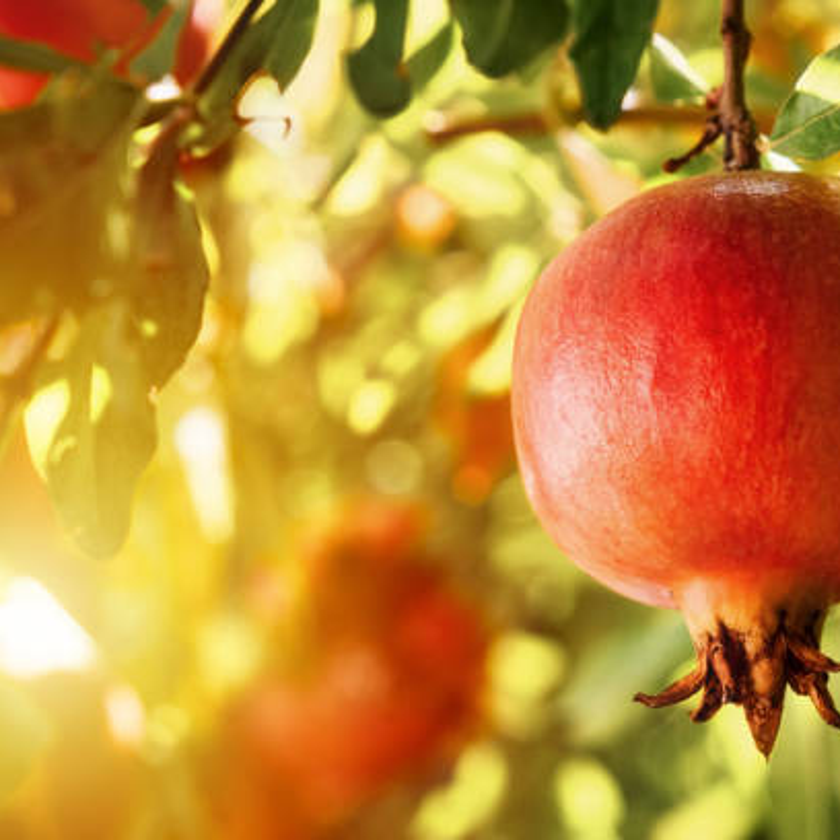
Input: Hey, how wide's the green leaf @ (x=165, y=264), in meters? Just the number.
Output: 0.015
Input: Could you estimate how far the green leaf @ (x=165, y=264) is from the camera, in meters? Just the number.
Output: 0.388
